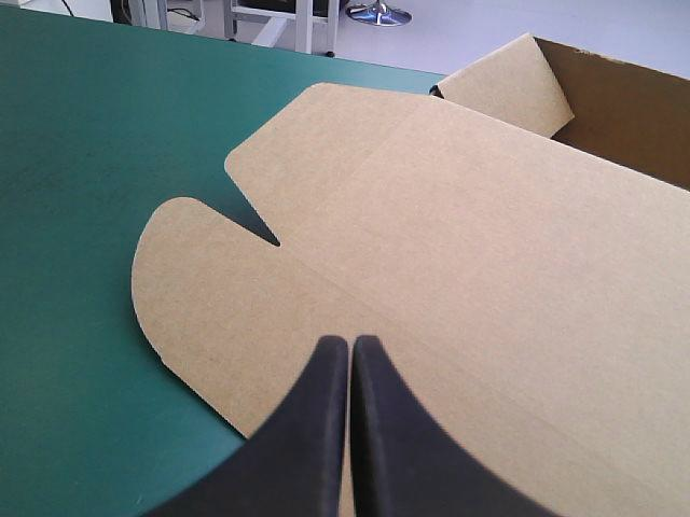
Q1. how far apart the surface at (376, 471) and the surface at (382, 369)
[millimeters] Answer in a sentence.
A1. The distance is about 31 mm.

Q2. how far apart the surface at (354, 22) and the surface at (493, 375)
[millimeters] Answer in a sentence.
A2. The distance is about 2763 mm.

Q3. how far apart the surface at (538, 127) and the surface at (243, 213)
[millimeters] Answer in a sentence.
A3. The distance is about 277 mm.

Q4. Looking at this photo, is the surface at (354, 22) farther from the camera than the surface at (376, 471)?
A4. Yes.

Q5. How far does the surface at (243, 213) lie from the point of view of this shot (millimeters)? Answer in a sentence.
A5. That's 444 mm.

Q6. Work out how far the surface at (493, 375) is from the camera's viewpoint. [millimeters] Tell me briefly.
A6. Approximately 271 mm.

